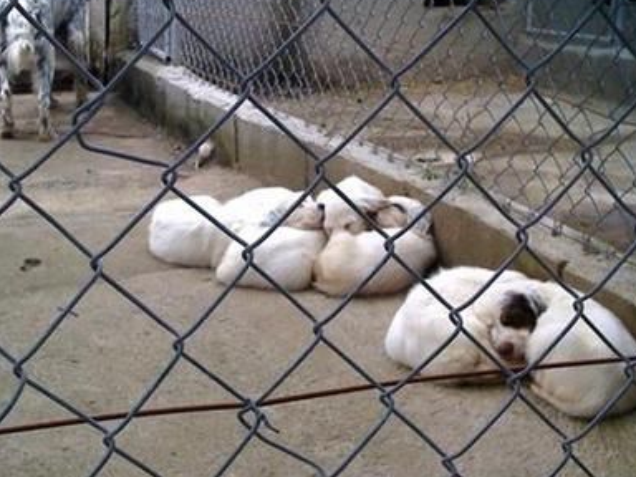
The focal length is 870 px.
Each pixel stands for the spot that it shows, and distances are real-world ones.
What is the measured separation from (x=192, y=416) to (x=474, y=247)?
1.25 meters

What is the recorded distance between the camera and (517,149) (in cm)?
450

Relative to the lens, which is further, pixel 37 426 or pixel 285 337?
pixel 285 337

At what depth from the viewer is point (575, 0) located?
663 cm

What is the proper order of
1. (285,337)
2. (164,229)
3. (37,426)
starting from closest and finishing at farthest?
(37,426), (285,337), (164,229)

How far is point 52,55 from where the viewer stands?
608cm

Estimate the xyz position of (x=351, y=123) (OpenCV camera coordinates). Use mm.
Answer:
(189, -643, 4845)

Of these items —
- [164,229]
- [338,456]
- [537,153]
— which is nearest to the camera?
[338,456]

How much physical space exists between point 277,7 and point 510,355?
4016 millimetres

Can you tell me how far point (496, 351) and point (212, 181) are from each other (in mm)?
2515

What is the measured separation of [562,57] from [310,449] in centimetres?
485

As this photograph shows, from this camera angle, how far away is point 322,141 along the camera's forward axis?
12.8 feet

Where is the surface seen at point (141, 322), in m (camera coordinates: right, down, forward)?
(-0.58, 0.27, 2.86)

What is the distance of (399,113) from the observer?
17.3 ft

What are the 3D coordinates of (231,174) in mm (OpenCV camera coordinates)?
(-475, -349, 4748)

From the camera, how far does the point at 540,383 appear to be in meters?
2.37

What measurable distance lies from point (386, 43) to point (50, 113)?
2538mm

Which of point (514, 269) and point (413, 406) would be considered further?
point (514, 269)

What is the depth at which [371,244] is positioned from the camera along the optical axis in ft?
9.91

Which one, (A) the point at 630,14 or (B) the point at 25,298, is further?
(A) the point at 630,14

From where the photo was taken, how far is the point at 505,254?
290 centimetres

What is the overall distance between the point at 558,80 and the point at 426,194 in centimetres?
337

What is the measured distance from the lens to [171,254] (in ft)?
11.2
